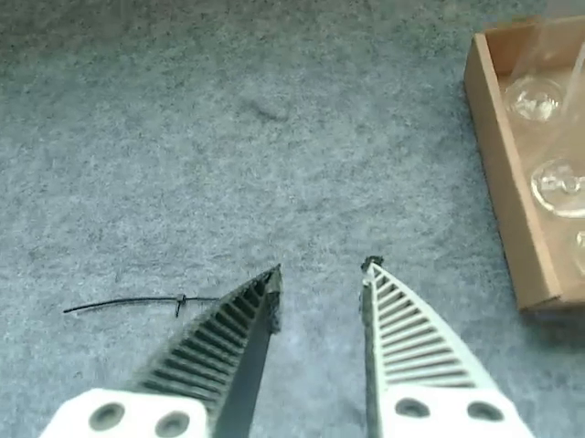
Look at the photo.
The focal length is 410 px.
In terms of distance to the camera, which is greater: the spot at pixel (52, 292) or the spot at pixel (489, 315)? the spot at pixel (52, 292)
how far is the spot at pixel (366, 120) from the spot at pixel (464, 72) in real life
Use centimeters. 6.7 centimetres
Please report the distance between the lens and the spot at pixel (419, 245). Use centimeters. 23.4 centimetres
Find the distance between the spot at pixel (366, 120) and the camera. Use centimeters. 26.6 centimetres
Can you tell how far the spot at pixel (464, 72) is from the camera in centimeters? 25.9 centimetres
